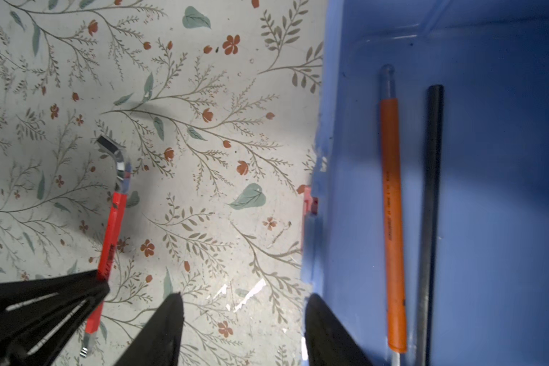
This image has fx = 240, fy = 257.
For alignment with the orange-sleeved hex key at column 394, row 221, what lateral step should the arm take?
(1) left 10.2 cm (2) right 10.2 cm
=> (2) right 10.2 cm
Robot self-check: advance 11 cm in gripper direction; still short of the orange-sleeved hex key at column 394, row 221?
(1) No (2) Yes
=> (1) No
